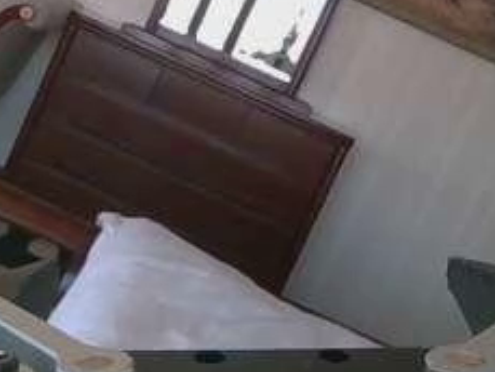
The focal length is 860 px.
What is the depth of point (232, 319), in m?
1.420
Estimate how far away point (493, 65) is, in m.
3.610
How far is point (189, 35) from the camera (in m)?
3.602
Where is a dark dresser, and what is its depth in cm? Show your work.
Position in the image: (135, 128)
Opposite edges: (40, 93), (316, 211)
Apparent span = √((316 - 40)² + (211 - 93)²) = 300 px
Actual span ≈ 112.4 cm
Depth = focal length × actual span / apparent span = 860 × 112.4 / 300 = 322.2 cm
